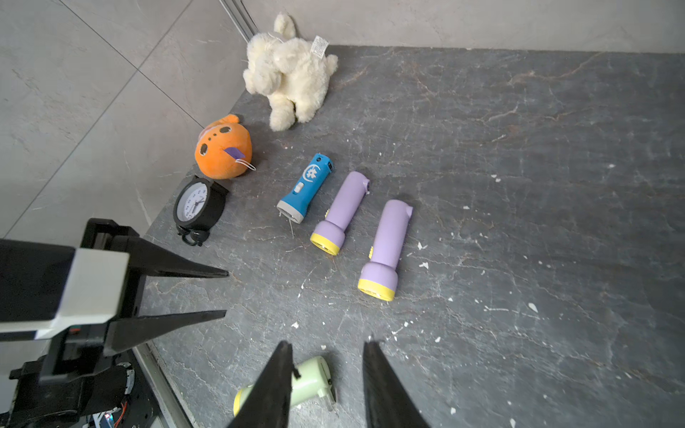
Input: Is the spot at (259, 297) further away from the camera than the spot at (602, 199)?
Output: Yes.
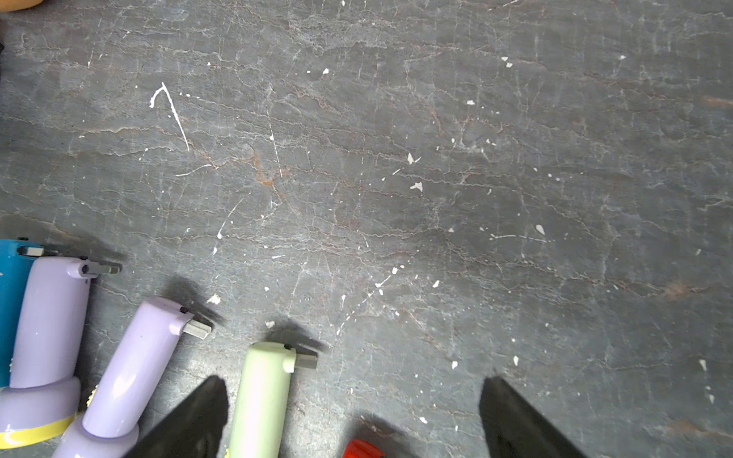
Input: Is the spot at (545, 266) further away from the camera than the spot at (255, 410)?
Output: Yes.
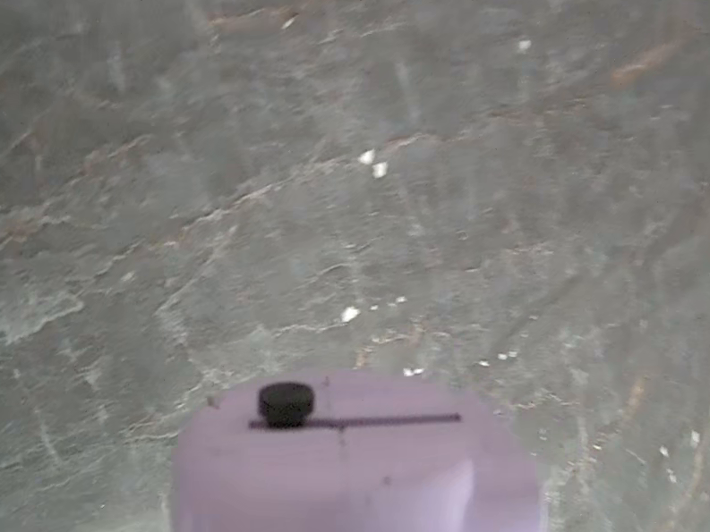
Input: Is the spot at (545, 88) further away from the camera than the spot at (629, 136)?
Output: No.
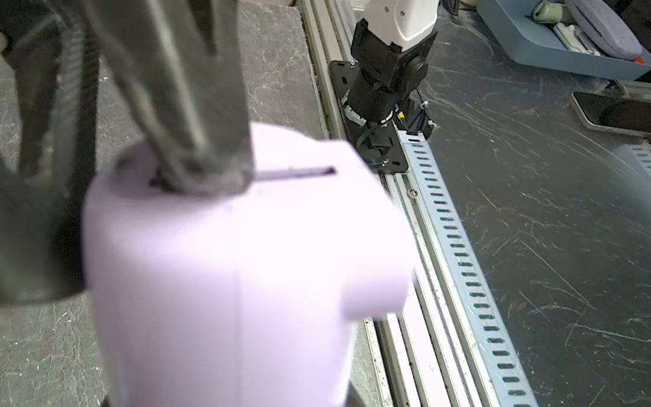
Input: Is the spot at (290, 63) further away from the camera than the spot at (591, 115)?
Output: No.
